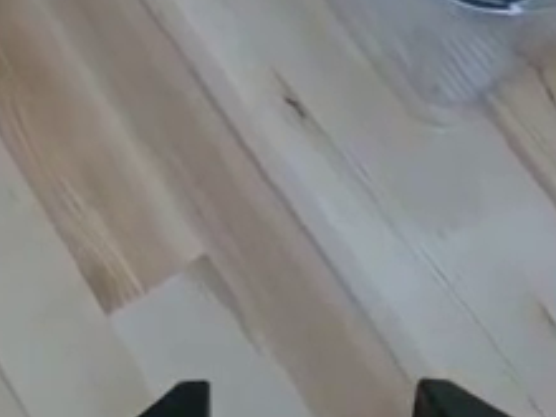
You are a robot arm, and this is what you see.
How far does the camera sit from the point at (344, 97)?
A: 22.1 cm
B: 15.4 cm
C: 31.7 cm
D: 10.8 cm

C: 31.7 cm

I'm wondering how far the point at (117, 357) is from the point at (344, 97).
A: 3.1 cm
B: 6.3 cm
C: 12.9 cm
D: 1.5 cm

C: 12.9 cm

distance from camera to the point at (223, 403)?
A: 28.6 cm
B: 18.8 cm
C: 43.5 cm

A: 28.6 cm

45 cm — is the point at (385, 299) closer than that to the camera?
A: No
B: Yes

B: Yes

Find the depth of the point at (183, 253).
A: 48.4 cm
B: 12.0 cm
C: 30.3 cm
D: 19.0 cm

C: 30.3 cm

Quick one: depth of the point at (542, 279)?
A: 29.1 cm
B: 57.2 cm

A: 29.1 cm

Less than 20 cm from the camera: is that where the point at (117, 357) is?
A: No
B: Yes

A: No

